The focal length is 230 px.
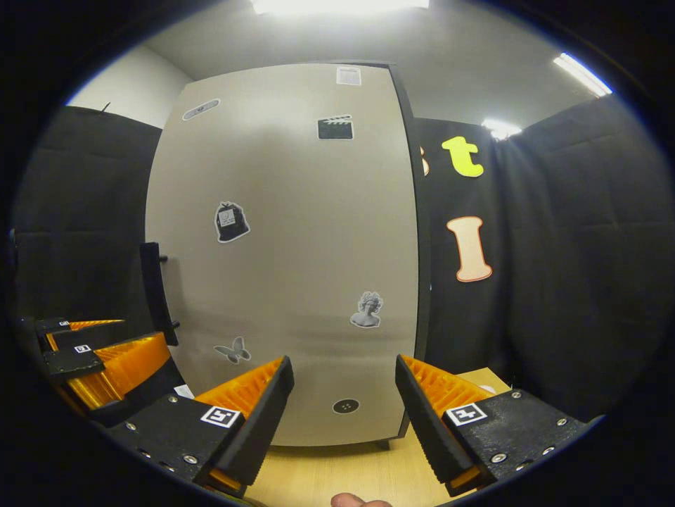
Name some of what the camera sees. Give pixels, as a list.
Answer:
- light wooden table [313,478]
- handle [152,292]

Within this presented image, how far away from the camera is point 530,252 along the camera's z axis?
0.685 m

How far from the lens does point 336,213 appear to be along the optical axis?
25.9cm

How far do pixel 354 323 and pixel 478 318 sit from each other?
30.63 inches

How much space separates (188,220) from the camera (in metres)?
0.245

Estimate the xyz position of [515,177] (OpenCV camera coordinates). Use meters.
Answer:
(0.851, -0.421, 0.752)

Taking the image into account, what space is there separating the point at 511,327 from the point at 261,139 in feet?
3.718

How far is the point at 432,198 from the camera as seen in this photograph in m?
0.880

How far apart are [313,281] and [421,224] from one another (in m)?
0.158

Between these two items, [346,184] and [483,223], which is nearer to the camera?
[346,184]

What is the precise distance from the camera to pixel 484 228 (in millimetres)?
812

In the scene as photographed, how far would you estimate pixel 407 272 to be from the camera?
0.879ft

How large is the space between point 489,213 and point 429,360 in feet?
2.534

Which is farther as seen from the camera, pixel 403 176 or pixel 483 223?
pixel 483 223

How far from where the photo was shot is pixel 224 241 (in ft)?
0.819

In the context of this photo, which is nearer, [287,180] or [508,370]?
[287,180]

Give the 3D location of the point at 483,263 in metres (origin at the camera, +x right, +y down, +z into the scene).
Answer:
(0.607, 0.044, 0.784)

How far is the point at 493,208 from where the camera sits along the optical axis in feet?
2.694
